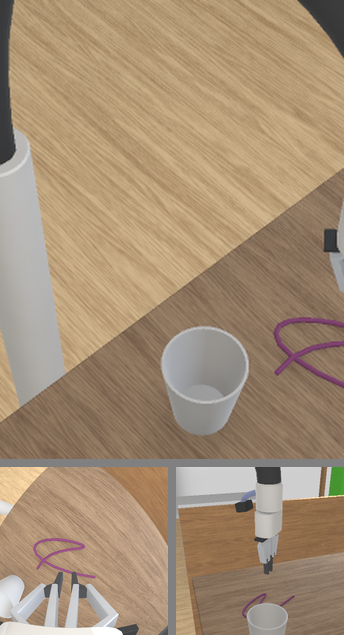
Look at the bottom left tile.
### which is nearer, the spot at x=116, y=557 or the spot at x=22, y=526
Use a full sentence.
Of the spot at x=116, y=557 and the spot at x=22, y=526, the one in front from the camera's view is the spot at x=22, y=526.

### which is nearer, the spot at x=25, y=478 or the spot at x=5, y=531
Use a full sentence.
Of the spot at x=25, y=478 and the spot at x=5, y=531, the one in front from the camera's view is the spot at x=5, y=531.

### Where along the depth axis is the spot at x=49, y=530, counting from the camera? Use a full sentence.
The spot at x=49, y=530 has a depth from the camera of 24.9 centimeters.

### In the actual world, the spot at x=77, y=500 is how far from the spot at x=25, y=478? Use a full sentence.
The Euclidean distance from the spot at x=77, y=500 to the spot at x=25, y=478 measures 121.6 centimeters.

### Could you estimate how far the spot at x=24, y=576 is from the camera? Use a full sentence.
From the look of it, the spot at x=24, y=576 is 26.3 centimeters from the camera.

